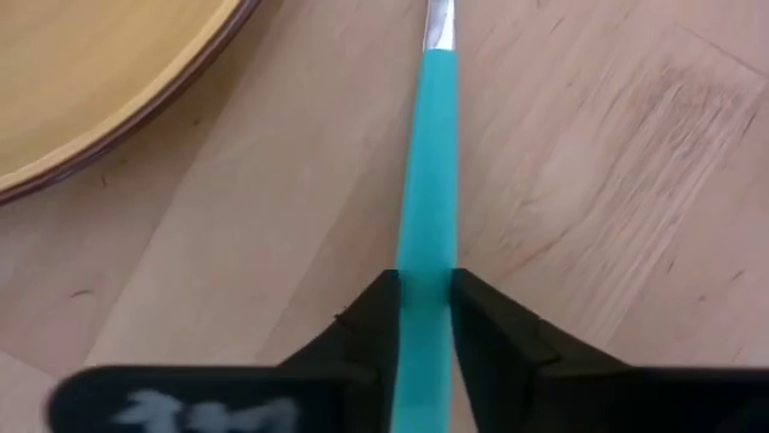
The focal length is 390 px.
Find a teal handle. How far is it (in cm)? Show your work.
Position in the image: (425, 260)
Endpoints: (399, 240), (456, 242)
Size in pixels = sqrt((456 - 399)**2 + (242 - 240)**2) = 57 px
Physical size ~ 1.6 cm
Depth = focal length * physical size / size in pixels = 390 * 1.6 / 57 = 10.9 cm
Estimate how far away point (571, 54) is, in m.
0.119
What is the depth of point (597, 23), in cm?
11.9
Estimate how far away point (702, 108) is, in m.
0.121
